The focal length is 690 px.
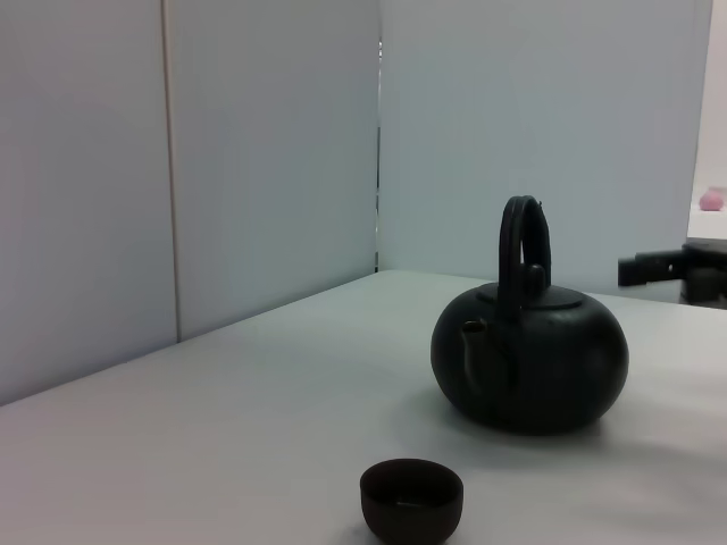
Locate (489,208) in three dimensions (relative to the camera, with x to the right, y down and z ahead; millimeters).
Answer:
(180, -90, 934)

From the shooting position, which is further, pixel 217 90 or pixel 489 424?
pixel 217 90

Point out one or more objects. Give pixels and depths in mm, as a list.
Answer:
- teapot (531, 361): 428 mm
- teacup (411, 497): 359 mm

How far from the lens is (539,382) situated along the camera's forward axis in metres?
0.429

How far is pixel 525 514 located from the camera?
0.370m

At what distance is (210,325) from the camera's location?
2.319ft

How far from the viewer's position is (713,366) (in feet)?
1.984

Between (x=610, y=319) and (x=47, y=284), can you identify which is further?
(x=47, y=284)

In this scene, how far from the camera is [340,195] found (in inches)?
35.60

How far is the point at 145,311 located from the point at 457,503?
0.389 metres

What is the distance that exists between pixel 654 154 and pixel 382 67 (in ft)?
1.219

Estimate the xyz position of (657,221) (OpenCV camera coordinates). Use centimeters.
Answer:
(36.3, -6.4, 84.3)

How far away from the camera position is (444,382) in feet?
1.570

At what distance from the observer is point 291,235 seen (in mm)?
814

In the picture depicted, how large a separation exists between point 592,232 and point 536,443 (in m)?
0.491

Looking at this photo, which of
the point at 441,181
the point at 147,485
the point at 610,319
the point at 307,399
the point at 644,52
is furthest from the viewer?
the point at 441,181

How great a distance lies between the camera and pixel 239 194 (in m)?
0.720

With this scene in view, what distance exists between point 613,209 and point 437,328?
46.8 cm
